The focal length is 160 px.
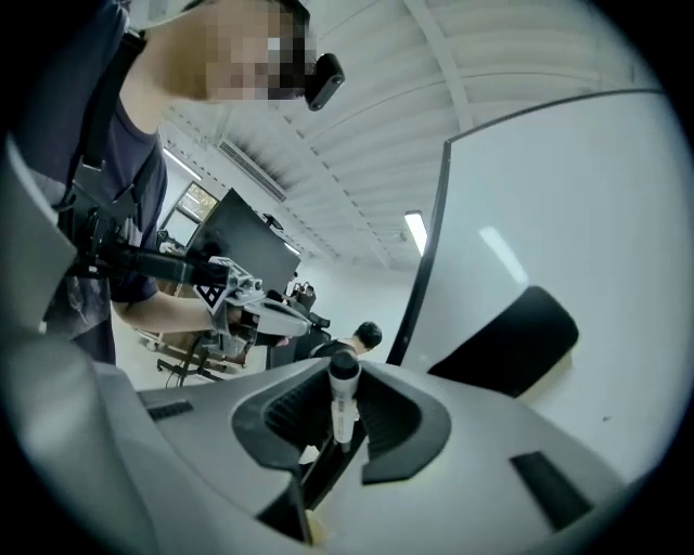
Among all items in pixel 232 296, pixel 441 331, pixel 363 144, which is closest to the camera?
pixel 441 331

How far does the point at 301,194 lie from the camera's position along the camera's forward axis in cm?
277.4

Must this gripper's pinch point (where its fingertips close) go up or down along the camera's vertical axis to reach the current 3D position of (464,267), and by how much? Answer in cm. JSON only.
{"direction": "up", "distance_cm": 6.1}

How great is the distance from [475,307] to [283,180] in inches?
126.26

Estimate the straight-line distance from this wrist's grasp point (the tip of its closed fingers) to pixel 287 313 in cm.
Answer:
17.3

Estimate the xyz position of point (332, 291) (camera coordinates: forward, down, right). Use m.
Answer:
(4.257, 0.422, -0.349)

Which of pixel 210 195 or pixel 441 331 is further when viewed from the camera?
pixel 210 195

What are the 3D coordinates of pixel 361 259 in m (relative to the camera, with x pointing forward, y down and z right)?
(4.272, -0.409, 0.424)

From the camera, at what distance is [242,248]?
1.186 meters

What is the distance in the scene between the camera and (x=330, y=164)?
75.29 inches

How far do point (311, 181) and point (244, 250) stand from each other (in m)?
1.745

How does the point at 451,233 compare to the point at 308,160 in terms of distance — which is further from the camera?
the point at 308,160

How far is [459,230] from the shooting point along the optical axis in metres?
0.174

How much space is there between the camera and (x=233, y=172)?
2.097 metres

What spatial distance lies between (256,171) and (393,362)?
304.2 centimetres

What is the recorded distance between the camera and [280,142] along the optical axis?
177.3 cm

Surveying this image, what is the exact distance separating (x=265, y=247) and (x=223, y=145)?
6.440 feet

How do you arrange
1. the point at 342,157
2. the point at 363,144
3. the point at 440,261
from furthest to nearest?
the point at 342,157 > the point at 363,144 > the point at 440,261

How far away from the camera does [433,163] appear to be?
53.33 inches

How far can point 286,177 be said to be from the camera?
2.438 m

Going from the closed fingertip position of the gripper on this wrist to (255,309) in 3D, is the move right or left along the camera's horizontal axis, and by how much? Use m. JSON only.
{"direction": "left", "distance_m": 0.124}

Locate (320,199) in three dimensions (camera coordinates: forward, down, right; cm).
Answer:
(272.2, -133.4, -44.6)

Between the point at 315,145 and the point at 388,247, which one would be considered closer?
the point at 315,145

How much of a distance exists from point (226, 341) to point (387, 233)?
2.945 m

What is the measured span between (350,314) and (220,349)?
358.3cm

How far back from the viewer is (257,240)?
1.305 meters

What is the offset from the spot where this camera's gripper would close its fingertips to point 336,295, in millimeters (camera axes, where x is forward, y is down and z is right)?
(4020, 468, -221)
